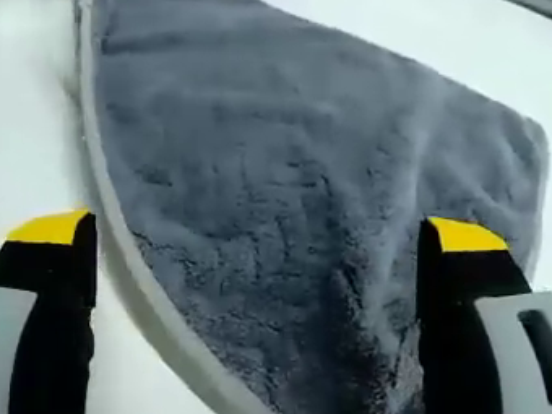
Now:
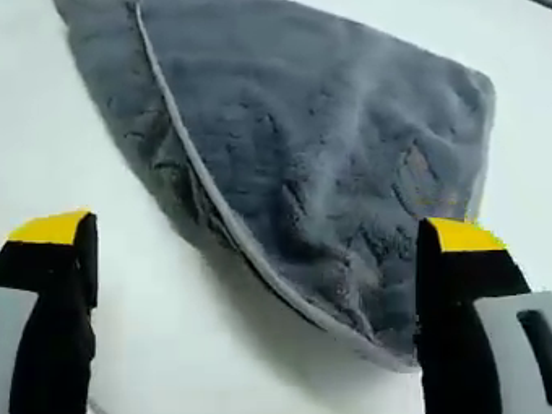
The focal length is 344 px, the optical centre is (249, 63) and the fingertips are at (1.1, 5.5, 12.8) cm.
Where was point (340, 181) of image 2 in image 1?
[397, 261]
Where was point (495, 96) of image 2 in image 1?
[549, 150]
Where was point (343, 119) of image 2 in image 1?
[401, 182]
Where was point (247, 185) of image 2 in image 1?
[297, 266]
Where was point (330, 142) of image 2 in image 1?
[391, 214]
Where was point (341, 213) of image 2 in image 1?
[395, 300]
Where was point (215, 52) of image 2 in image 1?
[255, 89]
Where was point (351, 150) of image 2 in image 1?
[409, 223]
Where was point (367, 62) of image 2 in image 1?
[420, 108]
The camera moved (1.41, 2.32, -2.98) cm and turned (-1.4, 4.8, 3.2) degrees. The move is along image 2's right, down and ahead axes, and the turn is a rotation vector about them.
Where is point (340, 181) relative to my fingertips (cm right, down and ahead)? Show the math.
Match in image 1: (397, 261)
Lens distortion: too large to triangulate
Depth ~ 16.6 cm
Right of the camera ~ 4.7 cm
Down from the camera ~ 6.1 cm
Offset = (right, down, depth) - fingertips = (4.7, 6.1, 16.6) - (1.1, 5.5, 12.8) = (3.6, 0.6, 3.8) cm
Between the fingers? no
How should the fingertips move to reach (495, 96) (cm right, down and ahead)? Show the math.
Match in image 1: (549, 150)
Lens distortion: too large to triangulate
Depth ~ 25.9 cm
Right of the camera ~ 22.9 cm
Down from the camera ~ 3.1 cm
Offset = (right, down, depth) - fingertips = (22.9, 3.1, 25.9) - (1.1, 5.5, 12.8) = (21.8, -2.4, 13.1) cm
Between the fingers? no
